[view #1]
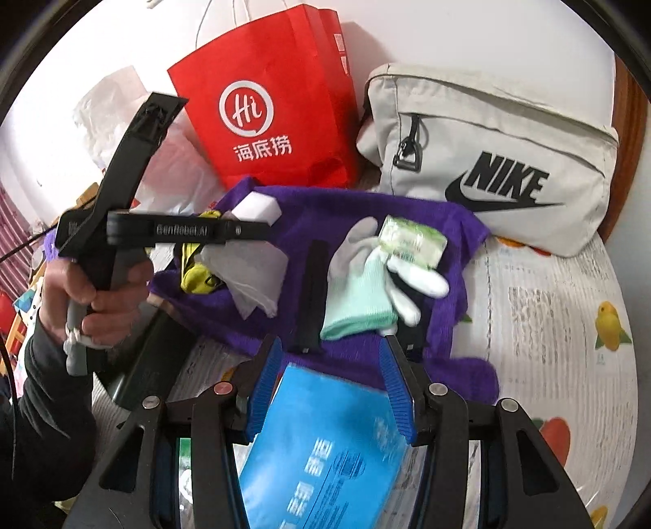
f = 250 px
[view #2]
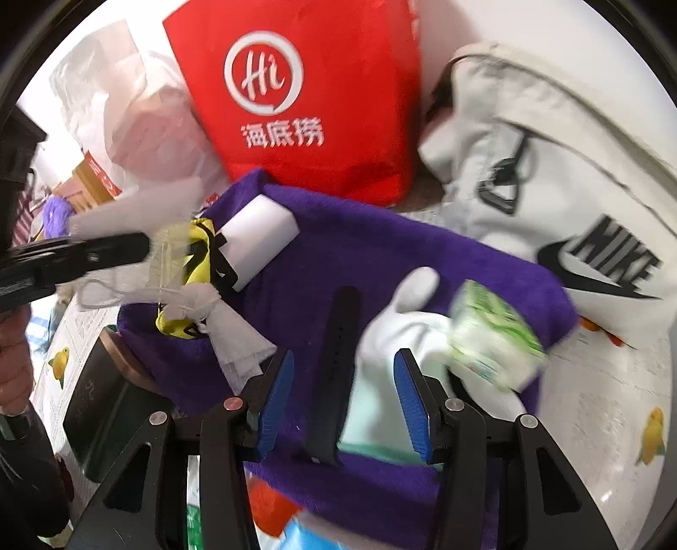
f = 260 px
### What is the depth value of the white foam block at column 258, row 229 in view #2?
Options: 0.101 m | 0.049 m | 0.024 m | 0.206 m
0.206 m

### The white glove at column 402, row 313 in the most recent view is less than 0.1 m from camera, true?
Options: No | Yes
No

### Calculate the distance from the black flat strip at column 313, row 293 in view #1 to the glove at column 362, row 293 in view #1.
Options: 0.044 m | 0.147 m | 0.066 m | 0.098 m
0.066 m

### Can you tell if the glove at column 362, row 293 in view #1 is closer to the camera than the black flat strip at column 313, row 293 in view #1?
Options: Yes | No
Yes

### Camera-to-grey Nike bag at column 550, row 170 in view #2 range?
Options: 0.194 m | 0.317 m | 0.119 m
0.119 m

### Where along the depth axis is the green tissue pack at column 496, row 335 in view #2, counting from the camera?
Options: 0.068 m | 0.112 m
0.112 m

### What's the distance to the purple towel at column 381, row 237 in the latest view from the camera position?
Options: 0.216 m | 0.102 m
0.216 m

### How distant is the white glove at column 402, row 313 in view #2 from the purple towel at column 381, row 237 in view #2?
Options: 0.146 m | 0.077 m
0.077 m

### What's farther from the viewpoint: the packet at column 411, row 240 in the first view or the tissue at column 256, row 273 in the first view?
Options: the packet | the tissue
the tissue

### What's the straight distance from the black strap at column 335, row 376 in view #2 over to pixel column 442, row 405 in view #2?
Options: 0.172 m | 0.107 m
0.107 m

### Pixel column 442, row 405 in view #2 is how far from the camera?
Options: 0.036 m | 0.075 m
0.075 m

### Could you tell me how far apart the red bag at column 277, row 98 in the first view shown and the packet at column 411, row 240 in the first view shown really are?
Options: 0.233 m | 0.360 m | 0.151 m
0.233 m

